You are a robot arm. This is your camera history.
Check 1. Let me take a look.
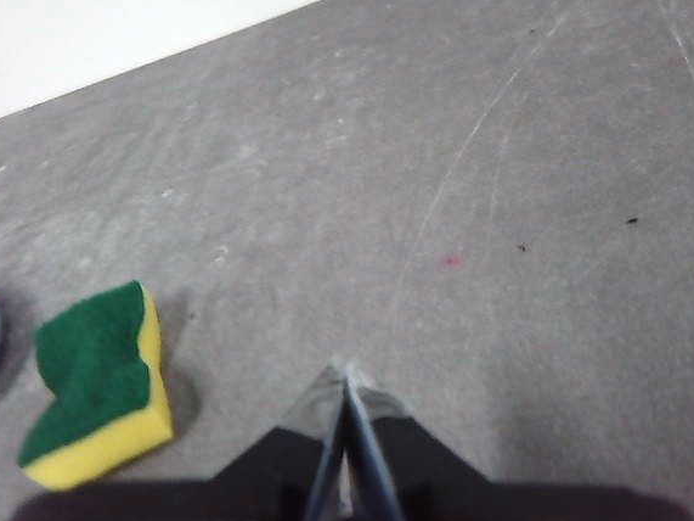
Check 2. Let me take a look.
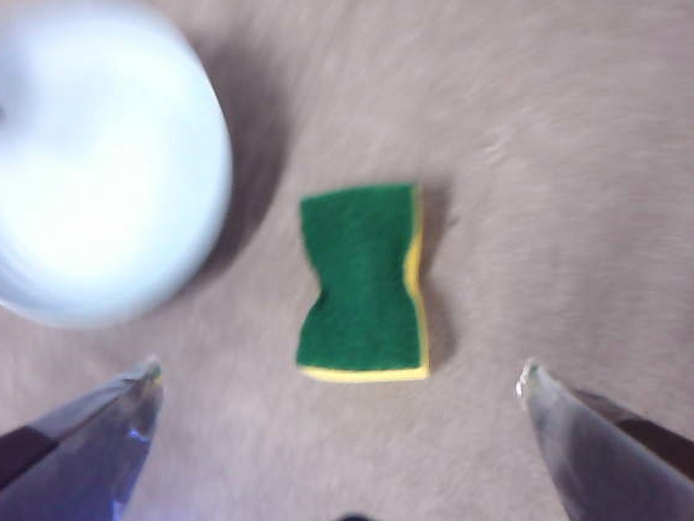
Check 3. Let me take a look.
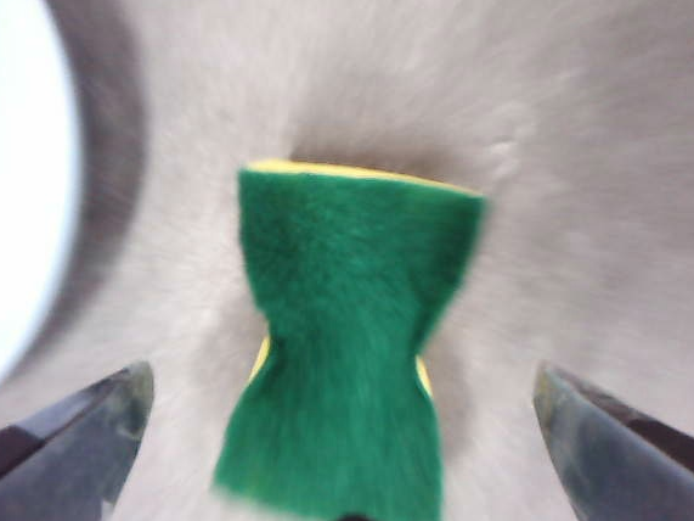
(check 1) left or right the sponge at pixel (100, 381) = left
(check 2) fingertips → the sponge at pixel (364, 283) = 149 mm
